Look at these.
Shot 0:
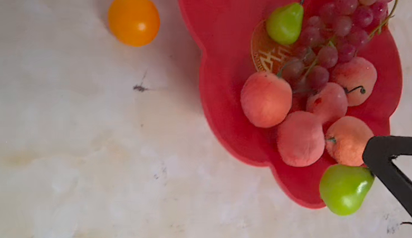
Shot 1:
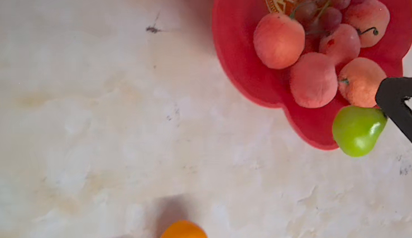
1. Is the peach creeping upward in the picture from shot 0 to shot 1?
yes
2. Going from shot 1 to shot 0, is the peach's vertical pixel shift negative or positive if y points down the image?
positive
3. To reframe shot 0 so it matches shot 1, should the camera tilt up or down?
down
